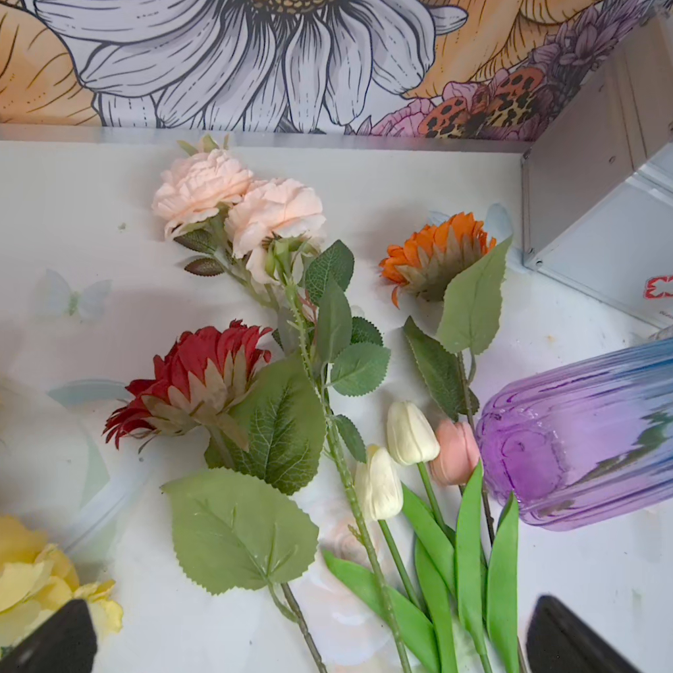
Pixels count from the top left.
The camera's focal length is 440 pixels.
[request] A gripper starting at the camera moves straight at a fixed speed. Which of the orange flower at x=419, y=265 or the red flower at x=205, y=375 takes more time to reach?
[reply] the orange flower
[request] Dragging both straight at the camera, does the orange flower at x=419, y=265 reach it before the red flower at x=205, y=375?
[reply] no
[request] From the camera's view, does putting your hand on the left side of the red flower at x=205, y=375 and pushing move the red flower at x=205, y=375 toward the orange flower at x=419, y=265?
[reply] yes
[request] If a bug swapped left and right in a detector, which object would it wrongly call the right one, the red flower at x=205, y=375 or the orange flower at x=419, y=265?
[reply] the red flower
